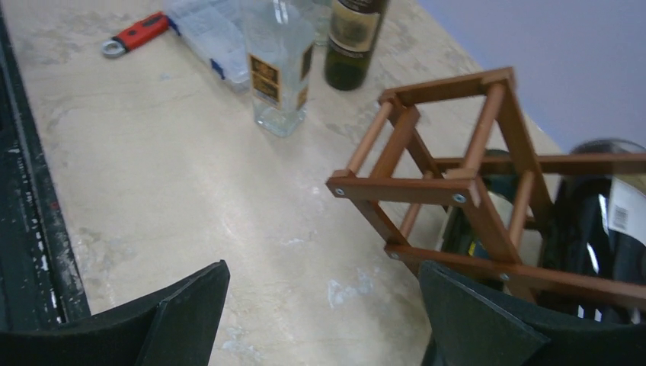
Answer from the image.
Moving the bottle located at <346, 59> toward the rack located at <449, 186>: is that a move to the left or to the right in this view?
right
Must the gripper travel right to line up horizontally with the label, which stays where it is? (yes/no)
yes
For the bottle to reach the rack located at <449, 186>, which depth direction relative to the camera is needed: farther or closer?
closer
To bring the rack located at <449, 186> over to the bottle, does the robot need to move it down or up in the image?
up
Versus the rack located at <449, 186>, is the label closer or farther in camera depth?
farther
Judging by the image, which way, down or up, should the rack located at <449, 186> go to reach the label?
up
